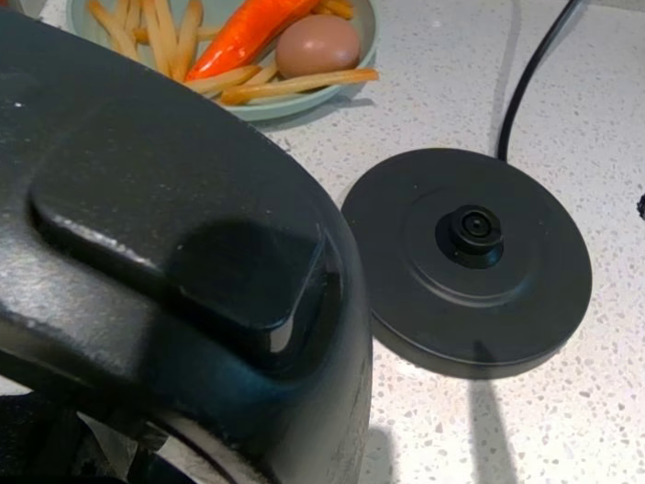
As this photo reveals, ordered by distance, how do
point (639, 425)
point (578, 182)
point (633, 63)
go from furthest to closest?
point (633, 63)
point (578, 182)
point (639, 425)

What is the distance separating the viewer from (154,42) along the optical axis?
391mm

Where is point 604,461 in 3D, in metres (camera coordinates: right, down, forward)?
(0.132, 0.103, 0.269)

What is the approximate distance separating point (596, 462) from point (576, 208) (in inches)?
6.11

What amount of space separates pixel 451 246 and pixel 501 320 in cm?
4.5

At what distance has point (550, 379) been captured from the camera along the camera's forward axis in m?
0.291

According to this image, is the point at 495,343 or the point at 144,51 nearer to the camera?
the point at 495,343

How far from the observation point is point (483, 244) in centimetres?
29.7

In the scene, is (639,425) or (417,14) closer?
(639,425)

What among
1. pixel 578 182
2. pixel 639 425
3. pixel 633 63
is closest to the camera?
pixel 639 425

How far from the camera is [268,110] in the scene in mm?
353

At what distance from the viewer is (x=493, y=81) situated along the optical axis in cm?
42.0

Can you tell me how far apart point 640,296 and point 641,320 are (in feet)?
0.053

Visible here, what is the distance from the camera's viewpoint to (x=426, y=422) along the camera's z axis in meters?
0.274

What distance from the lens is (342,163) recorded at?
0.362 meters

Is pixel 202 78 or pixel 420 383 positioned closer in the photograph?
pixel 420 383

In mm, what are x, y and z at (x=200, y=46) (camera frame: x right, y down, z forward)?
(-83, -134, 411)

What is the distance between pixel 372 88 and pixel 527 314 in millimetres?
193

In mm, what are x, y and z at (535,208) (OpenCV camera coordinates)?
(123, -19, 333)

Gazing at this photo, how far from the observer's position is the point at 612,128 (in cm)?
40.5

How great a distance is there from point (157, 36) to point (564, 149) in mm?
281

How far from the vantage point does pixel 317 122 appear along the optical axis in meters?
0.380

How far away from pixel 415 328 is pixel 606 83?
27.9 centimetres
